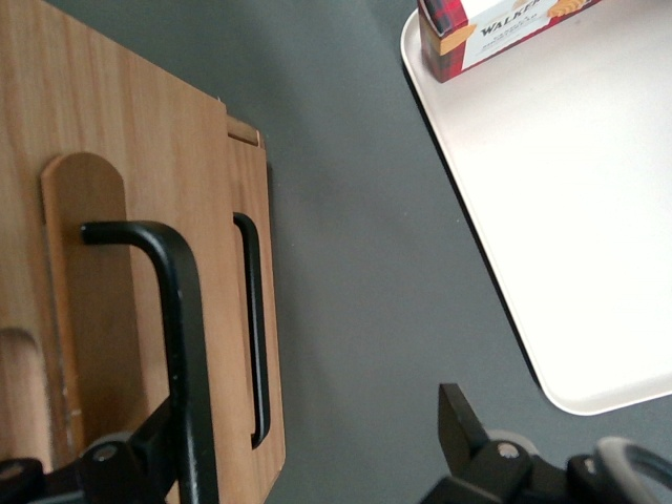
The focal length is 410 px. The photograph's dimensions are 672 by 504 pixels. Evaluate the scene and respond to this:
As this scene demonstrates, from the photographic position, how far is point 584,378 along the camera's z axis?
0.36m

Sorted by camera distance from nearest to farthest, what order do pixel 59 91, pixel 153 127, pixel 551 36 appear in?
pixel 59 91 < pixel 153 127 < pixel 551 36

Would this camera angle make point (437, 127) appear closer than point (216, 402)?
No

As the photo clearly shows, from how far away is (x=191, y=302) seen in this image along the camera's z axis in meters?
0.13

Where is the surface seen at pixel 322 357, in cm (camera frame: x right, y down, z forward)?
(-1.8, 10.5, 40.6)

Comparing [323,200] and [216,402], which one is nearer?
[216,402]

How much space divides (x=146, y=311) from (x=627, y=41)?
0.39 m

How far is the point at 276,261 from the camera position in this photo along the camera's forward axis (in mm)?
403

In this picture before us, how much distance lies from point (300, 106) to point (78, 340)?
30.4 cm

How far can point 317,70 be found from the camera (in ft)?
1.23

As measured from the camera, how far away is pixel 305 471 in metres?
0.42

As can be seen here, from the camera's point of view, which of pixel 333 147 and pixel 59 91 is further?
pixel 333 147

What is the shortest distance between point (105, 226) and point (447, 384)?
0.416 feet

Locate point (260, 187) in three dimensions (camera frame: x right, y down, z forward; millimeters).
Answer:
(-72, -58, 363)

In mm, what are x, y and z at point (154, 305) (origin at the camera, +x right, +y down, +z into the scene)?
(-80, 23, 173)

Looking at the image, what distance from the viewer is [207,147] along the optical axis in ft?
0.77

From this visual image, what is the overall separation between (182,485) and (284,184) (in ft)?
0.99

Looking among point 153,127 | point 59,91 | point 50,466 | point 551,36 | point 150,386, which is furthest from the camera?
point 551,36

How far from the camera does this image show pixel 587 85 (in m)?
0.33

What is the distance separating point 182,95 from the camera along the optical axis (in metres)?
0.21

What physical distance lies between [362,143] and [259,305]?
0.18m

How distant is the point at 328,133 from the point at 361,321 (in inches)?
7.16

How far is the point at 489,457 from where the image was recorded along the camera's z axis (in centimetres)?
9.3
